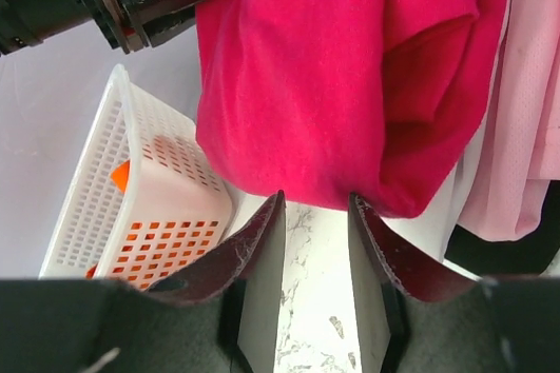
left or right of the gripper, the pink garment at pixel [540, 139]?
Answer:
My answer: right.
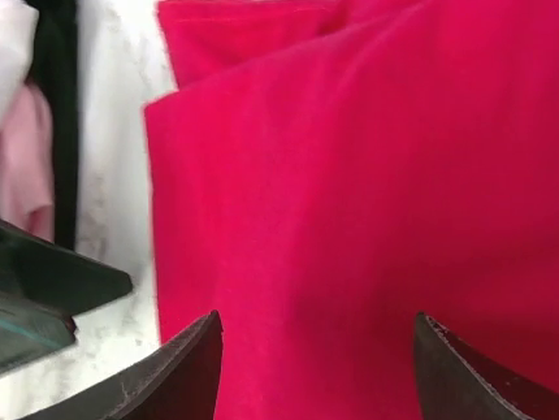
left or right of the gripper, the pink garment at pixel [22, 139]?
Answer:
My answer: left.
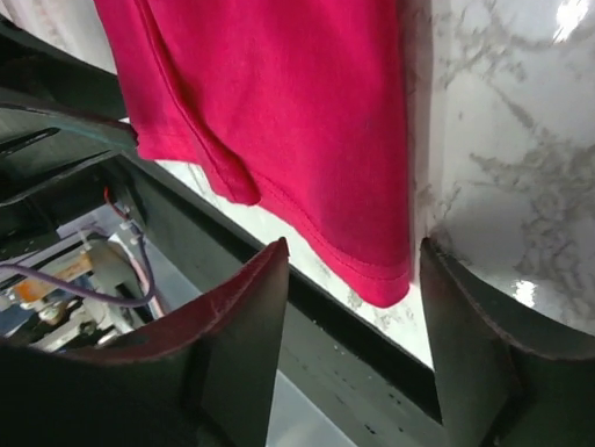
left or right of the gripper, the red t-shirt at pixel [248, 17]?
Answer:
My answer: left.
